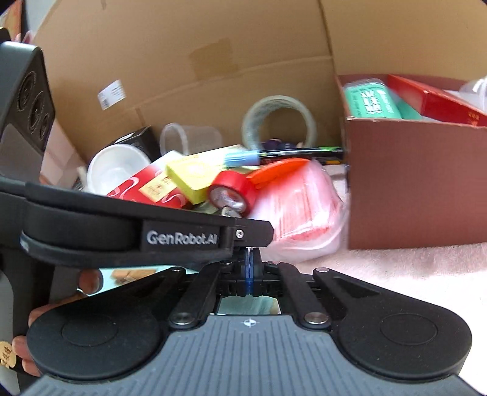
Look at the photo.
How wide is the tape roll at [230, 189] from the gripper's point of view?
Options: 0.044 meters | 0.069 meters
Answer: 0.044 meters
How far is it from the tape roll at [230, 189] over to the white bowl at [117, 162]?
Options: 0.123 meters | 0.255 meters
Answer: 0.255 meters
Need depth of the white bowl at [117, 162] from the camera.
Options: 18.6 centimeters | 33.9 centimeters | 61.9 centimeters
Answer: 33.9 centimeters
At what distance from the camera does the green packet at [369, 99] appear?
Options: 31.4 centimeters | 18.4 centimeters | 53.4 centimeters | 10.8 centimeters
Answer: 18.4 centimeters
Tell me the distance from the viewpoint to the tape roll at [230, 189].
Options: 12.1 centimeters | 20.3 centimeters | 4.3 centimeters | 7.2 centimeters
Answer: 20.3 centimeters
